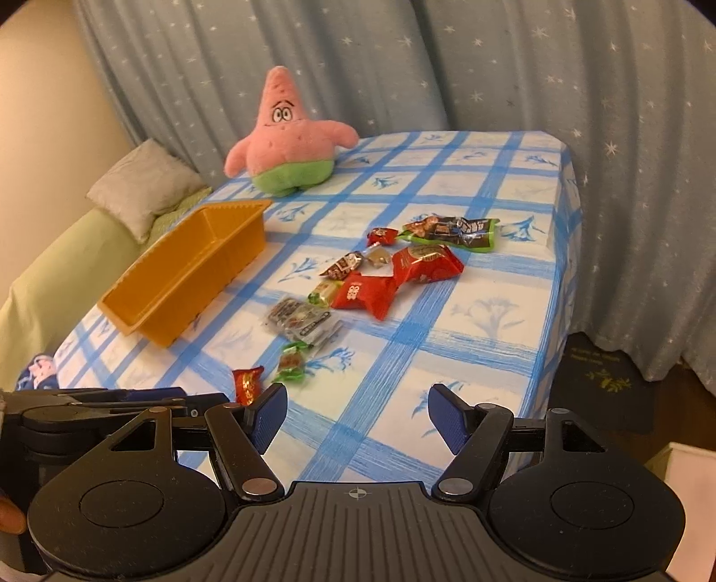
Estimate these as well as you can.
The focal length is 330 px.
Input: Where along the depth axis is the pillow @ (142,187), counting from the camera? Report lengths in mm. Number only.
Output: 1137
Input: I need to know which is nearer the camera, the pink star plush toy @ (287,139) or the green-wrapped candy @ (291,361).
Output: green-wrapped candy
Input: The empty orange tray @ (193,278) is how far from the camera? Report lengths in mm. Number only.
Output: 375
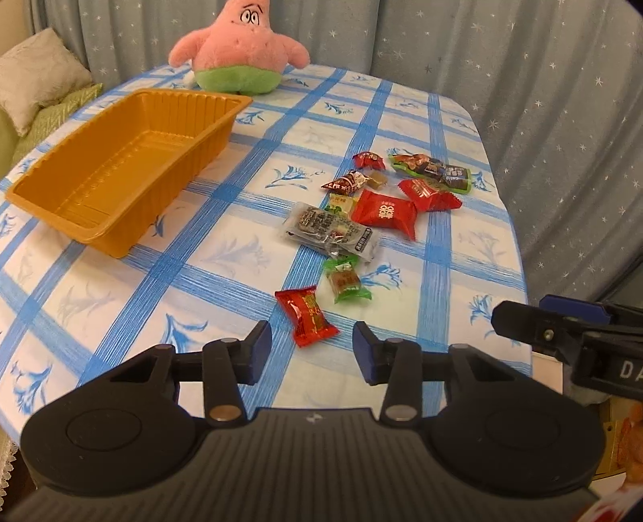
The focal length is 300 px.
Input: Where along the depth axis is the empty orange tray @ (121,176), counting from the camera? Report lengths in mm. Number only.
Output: 314
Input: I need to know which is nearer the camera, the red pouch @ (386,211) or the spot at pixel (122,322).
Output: spot at pixel (122,322)
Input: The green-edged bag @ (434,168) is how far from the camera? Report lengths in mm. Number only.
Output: 343
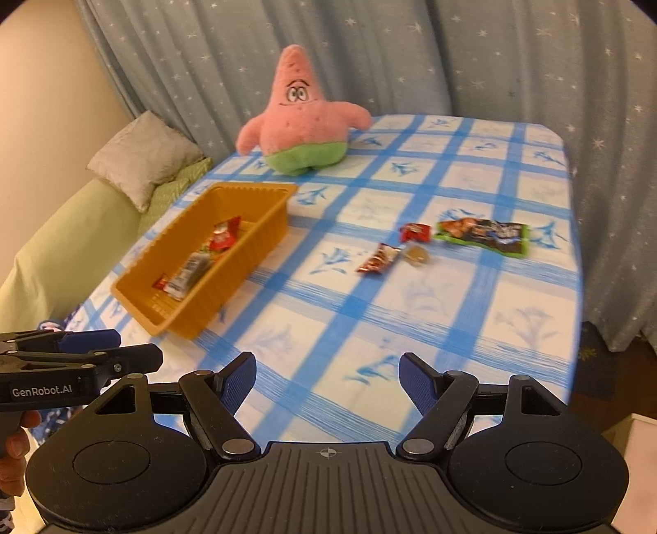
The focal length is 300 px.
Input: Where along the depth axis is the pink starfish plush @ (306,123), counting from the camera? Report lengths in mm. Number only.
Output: 459
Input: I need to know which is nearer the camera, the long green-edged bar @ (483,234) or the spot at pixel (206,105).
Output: long green-edged bar @ (483,234)
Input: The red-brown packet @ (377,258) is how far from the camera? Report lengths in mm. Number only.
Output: 332
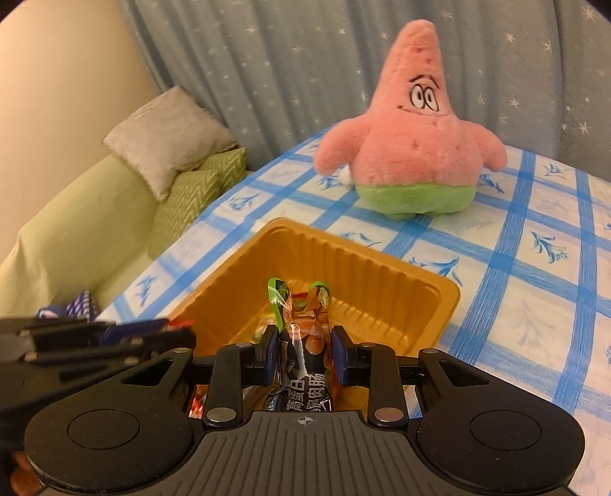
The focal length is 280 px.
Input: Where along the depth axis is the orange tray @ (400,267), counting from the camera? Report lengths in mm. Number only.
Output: 223
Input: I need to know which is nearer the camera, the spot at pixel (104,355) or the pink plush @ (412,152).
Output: spot at pixel (104,355)
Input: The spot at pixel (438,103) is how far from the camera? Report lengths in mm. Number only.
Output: 261
